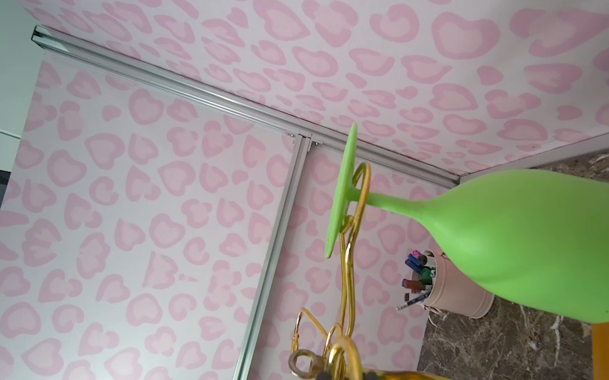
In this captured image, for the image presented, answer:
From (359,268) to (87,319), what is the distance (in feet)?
1.980

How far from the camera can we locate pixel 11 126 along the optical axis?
195.5 cm

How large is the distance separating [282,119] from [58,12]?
0.420 meters

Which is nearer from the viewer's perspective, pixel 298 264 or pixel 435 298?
pixel 435 298

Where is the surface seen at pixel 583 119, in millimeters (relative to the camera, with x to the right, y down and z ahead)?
(375, -90, 361)

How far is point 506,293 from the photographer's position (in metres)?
0.179

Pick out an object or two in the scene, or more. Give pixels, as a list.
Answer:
- wine glass (542, 243)

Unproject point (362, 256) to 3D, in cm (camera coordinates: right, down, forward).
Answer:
(14.6, 15.6, 71.7)

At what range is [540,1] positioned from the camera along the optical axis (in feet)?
0.833

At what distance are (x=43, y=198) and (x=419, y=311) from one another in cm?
87.6

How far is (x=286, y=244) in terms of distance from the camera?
711 mm

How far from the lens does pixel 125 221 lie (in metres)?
0.698

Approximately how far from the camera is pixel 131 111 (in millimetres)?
717

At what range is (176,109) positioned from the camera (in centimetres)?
72.3

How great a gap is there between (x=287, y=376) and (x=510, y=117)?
0.679 meters

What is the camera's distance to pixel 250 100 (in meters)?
0.707

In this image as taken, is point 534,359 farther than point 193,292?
No

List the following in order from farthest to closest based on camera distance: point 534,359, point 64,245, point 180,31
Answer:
point 64,245 → point 180,31 → point 534,359
